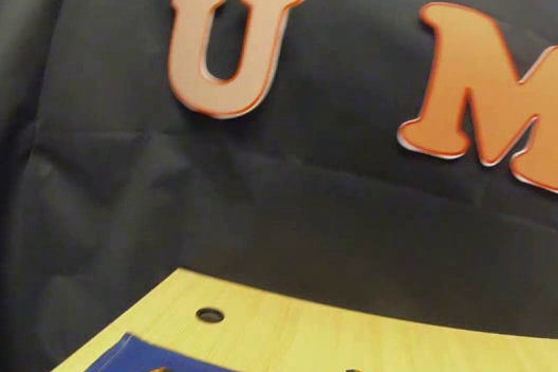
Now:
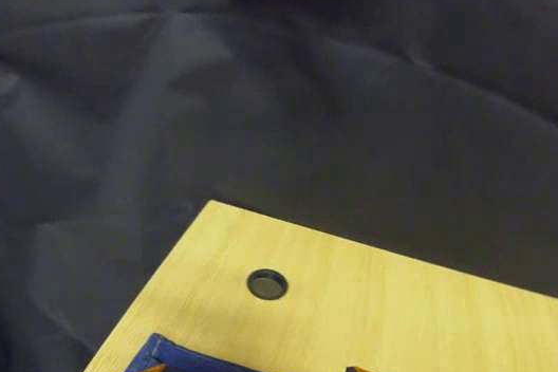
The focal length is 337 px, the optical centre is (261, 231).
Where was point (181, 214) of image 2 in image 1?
[156, 276]
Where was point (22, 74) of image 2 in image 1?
[55, 164]
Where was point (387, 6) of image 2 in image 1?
[268, 130]
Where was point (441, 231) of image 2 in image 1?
[335, 276]
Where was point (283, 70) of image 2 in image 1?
[217, 174]
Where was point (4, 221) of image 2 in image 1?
[27, 269]
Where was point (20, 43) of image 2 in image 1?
[59, 144]
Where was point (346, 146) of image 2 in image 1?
[258, 220]
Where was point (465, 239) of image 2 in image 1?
[356, 280]
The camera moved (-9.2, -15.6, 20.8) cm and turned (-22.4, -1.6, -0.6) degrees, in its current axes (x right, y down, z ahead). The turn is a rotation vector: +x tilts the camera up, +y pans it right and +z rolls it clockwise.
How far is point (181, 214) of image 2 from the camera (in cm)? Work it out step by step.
Same point in image 1: (156, 276)
Lens distortion: too large to triangulate
Estimated depth ~ 57.8 cm
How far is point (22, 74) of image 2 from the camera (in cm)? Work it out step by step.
Same point in image 1: (55, 164)
Lens distortion: too large to triangulate
Estimated depth ~ 36.8 cm
